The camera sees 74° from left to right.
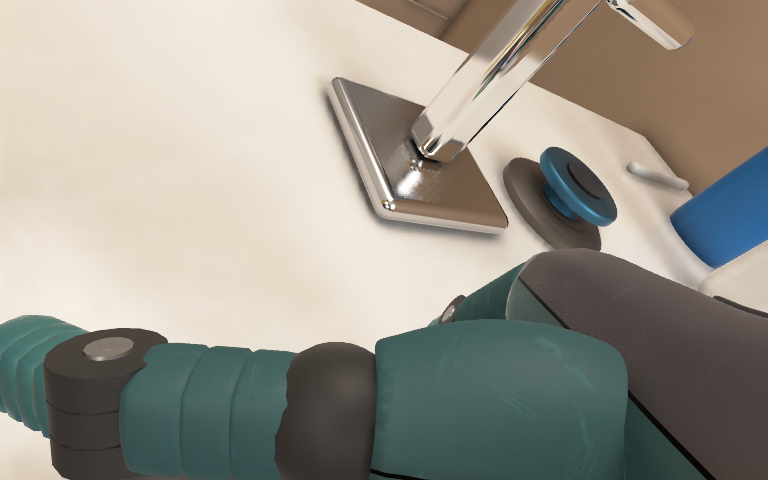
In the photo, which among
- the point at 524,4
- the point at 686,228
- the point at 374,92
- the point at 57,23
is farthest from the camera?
the point at 686,228

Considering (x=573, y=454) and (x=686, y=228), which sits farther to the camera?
(x=686, y=228)

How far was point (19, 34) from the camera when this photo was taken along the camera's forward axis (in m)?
0.252

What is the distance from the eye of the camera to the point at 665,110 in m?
0.949

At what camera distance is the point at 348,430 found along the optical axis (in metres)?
0.068

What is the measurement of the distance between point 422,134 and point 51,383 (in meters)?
0.319

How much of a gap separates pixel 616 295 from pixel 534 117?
0.604 metres

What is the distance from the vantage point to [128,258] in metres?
0.213

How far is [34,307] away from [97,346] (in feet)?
0.434

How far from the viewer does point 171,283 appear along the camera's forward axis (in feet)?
0.714

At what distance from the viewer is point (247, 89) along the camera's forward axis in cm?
33.3

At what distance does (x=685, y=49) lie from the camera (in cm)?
93.1

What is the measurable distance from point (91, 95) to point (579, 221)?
403 mm

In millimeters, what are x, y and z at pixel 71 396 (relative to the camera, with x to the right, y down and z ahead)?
(-43, 21, 70)

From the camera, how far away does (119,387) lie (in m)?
0.071

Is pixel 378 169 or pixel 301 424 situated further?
pixel 378 169

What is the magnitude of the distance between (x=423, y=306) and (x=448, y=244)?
7.0 cm

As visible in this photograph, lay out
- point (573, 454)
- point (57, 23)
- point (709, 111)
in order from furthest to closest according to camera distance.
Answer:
1. point (709, 111)
2. point (57, 23)
3. point (573, 454)

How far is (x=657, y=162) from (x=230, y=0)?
0.791 meters

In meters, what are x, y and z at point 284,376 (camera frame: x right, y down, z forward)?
(-0.014, 0.020, 0.074)

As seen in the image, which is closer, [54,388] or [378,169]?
[54,388]

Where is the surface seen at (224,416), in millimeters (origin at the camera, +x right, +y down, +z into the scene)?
(-22, 24, 70)

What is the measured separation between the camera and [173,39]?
0.320 metres
